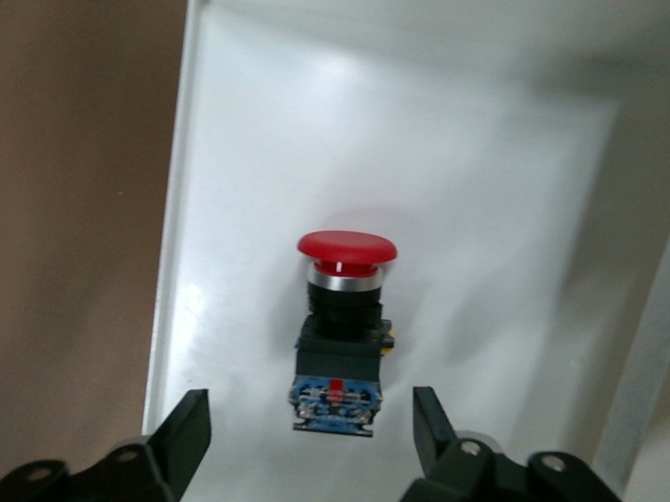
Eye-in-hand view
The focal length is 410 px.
the red button @ (343, 335) depth estimate:
173 mm
proximity winner the surface at (477, 307) vs the surface at (477, 469):
The surface at (477, 469)
measured depth of the open white drawer @ (492, 188):
196 mm
farthest of the surface at (385, 401) and the surface at (236, 23):
The surface at (385, 401)
the surface at (437, 76) depth estimate:
190 mm
the surface at (458, 162) camera depth:
195 mm
